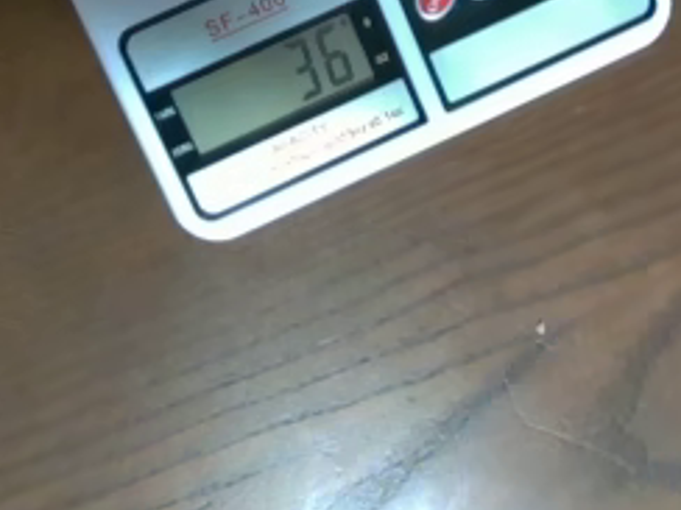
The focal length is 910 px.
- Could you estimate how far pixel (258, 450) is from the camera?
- 264 mm
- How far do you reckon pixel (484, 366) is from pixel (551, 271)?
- 34 mm
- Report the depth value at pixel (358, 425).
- 267 mm
